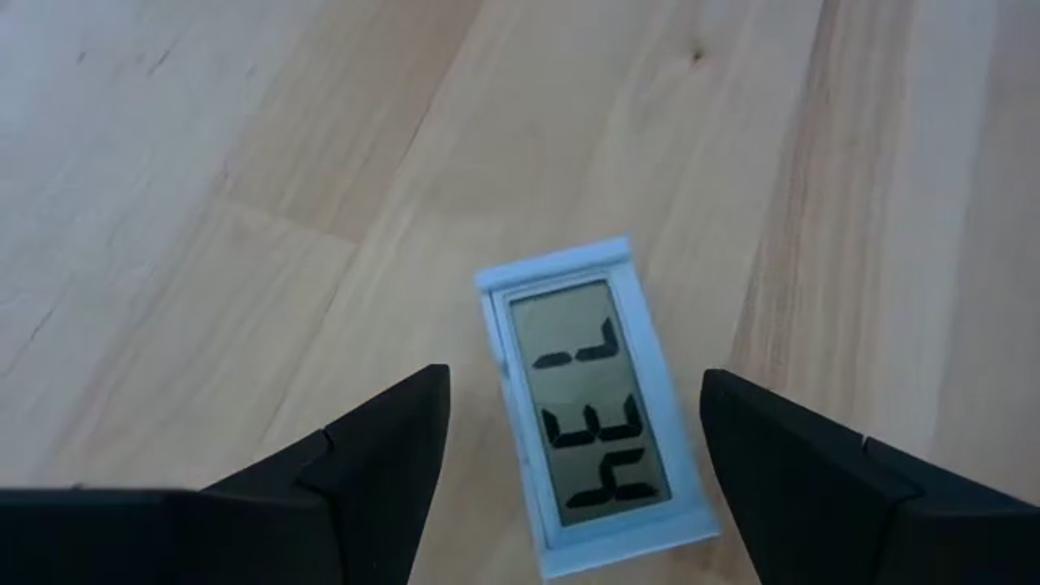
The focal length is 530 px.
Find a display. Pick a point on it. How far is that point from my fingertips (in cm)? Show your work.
Where the fingertips would meet: pixel (573, 389), depth ~ 11.0 cm
Display: pixel (587, 397), depth ~ 10.8 cm
Ahead = object depth - fingertip depth = 10.8 - 11.0 = -0.2 cm
Right of the fingertips ~ 0.3 cm
Down from the fingertips ~ 0.1 cm
Straight-line distance = sqrt(ahead**2 + right**2 + down**2) = sqrt((-0.2)**2 + 0.3**2 + 0.1**2) = 0.4 cm
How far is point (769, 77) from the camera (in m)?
0.15
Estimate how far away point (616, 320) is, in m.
0.11
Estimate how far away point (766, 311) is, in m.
0.13
